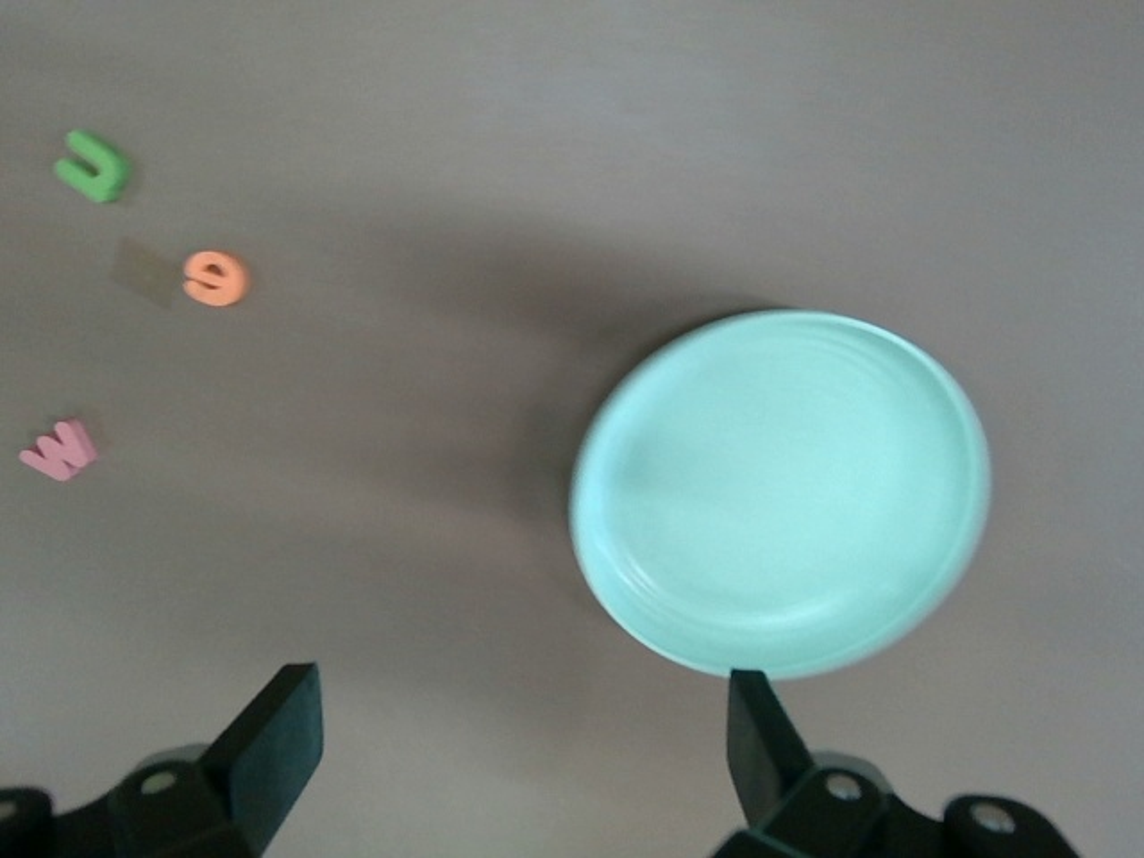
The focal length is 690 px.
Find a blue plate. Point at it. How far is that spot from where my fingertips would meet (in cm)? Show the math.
Where the fingertips would meet: pixel (530, 683), depth ≈ 16.4 cm
Blue plate: pixel (780, 499), depth ≈ 35.5 cm
Ahead = object depth - fingertip depth = 35.5 - 16.4 = 19.1 cm
Right of the fingertips ≈ 11.5 cm
Down from the fingertips ≈ -2.5 cm
Straight-line distance = sqrt(ahead^2 + right^2 + down^2) = sqrt(19.1^2 + 11.5^2 + (-2.5)^2) = 22.4 cm
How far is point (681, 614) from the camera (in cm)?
37.3
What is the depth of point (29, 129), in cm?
30.5
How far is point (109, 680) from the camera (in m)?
0.412
